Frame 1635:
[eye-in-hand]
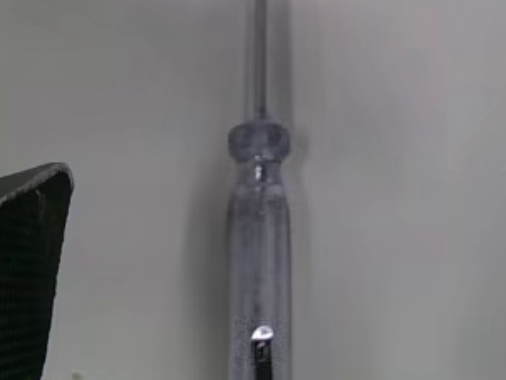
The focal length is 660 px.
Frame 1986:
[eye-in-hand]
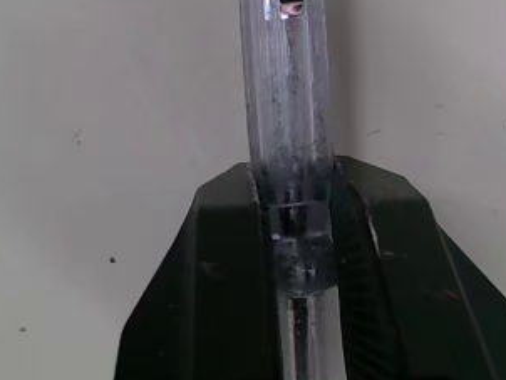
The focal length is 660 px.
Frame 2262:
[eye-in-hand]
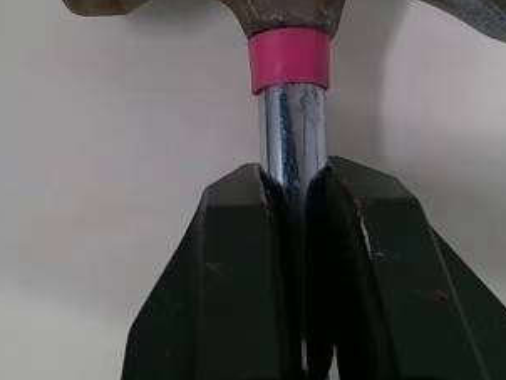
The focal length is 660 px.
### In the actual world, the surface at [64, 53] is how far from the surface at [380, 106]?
about 5.6cm

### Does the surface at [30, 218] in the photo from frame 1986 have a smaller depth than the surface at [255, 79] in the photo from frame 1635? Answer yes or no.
yes

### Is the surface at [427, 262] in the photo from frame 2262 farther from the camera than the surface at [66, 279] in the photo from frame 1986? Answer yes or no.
no

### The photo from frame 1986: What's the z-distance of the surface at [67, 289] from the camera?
about 10.6cm

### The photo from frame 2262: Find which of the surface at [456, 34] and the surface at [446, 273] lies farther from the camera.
the surface at [456, 34]

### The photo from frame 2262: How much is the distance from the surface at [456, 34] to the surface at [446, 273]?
about 5.2cm

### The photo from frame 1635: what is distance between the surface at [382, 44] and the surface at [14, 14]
about 8.2cm

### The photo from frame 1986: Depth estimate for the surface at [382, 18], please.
about 10.7cm

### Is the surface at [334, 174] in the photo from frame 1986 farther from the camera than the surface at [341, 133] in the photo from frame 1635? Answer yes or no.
no

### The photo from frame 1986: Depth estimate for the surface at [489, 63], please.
about 10.7cm

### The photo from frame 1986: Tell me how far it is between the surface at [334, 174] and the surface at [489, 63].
about 3.5cm

